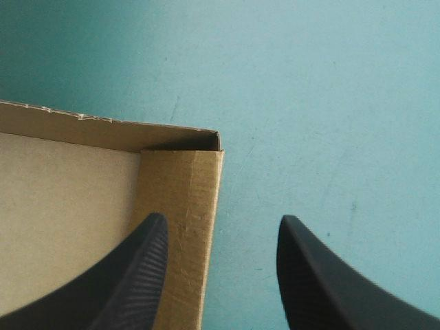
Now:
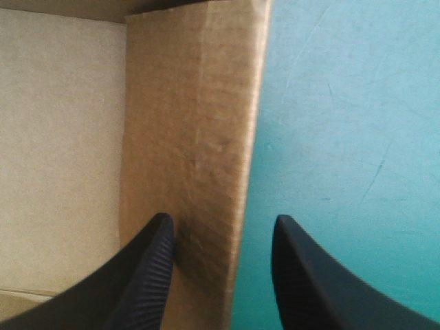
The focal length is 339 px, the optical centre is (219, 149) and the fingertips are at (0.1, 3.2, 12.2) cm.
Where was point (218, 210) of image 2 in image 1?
[198, 250]
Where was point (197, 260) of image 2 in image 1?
[185, 281]
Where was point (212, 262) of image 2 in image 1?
[193, 280]
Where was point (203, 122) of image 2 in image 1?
[191, 205]
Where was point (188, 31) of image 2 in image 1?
[184, 162]
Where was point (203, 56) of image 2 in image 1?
[192, 174]
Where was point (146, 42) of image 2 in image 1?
[156, 165]
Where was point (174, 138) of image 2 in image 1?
[172, 216]
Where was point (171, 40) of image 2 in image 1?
[173, 165]
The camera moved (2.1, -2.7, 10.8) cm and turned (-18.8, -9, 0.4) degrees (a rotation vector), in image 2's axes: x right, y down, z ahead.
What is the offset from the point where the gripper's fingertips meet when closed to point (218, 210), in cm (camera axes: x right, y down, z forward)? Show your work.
Same point in image 1: (198, 250)
Lens distortion: small
With the camera's turn undone = (198, 250) rotated by (18.8, 9, -0.4) degrees = (252, 136)
Shift in y = 136 − 210 = -74 px
Pixels from centre = 136 − 149 = -13 px
Depth = (focal length × move down − pixels from centre × move ahead) / shift = (339 × (-2.7) − (-13) × 10.8) / (-74) = (-915.3 − (-140.4)) / (-74) = -774.9 / (-74) = 10.5 cm
Right of the camera = (x − centre x) × depth / focal length = (218 − 219) × 10.5 / 339 = 0.0 cm
Down from the camera = (y − centre y) × depth / focal length = (210 − 149) × 10.5 / 339 = 1.9 cm
Offset = (right, down, depth) − fingertips = (0.0, 1.9, 10.5) − (0.1, 3.2, 12.2) = (-0.1, -1.3, -1.7) cm
Is that point where the fingertips would close? no
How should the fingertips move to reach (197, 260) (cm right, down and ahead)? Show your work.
Same point in image 1: (185, 281)
Lens distortion: small
With the camera's turn undone = (185, 281) rotated by (18.8, 9, -0.4) degrees = (240, 163)
Shift in y = 163 − 260 = -97 px
Pixels from centre = 163 − 149 = 14 px
Depth = (focal length × move down − pixels from centre × move ahead) / shift = (339 × (-2.7) − 14 × 10.8) / (-97) = (-915.3 − 151.2) / (-97) = -1066.5 / (-97) = 11.0 cm
Right of the camera = (x − centre x) × depth / focal length = (197 − 219) × 11.0 / 339 = -0.7 cm
Down from the camera = (y − centre y) × depth / focal length = (260 − 149) × 11.0 / 339 = 3.6 cm
Offset = (right, down, depth) − fingertips = (-0.7, 3.6, 11.0) − (0.1, 3.2, 12.2) = (-0.8, 0.4, -1.2) cm
Is that point where the fingertips would close? yes
